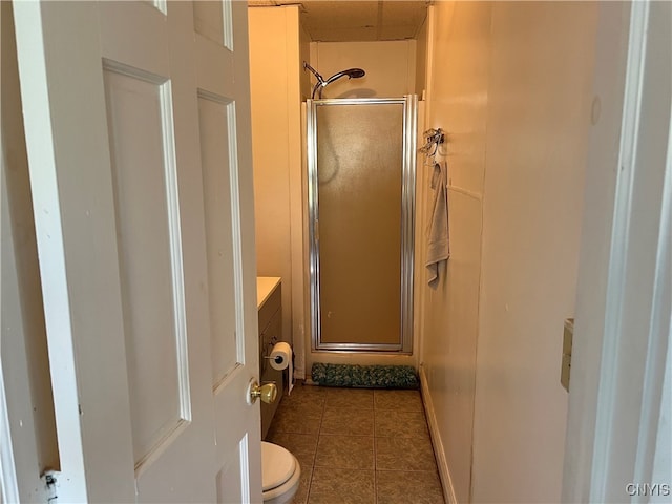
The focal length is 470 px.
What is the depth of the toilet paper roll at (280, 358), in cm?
203.3
